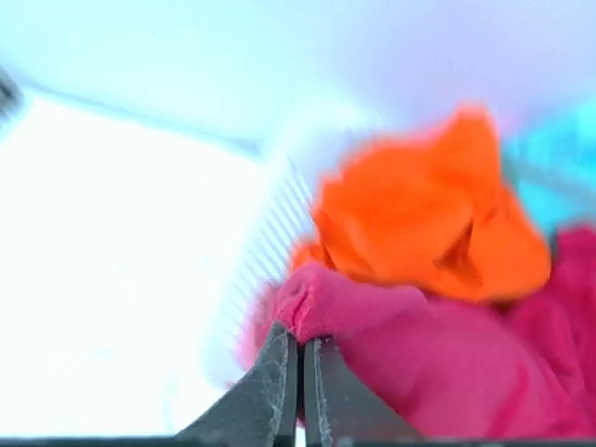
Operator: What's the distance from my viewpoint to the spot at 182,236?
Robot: 54.5 cm or so.
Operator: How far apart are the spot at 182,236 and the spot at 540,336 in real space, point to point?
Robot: Estimated: 33.0 cm.
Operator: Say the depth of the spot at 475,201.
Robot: Somewhere near 38.1 cm.
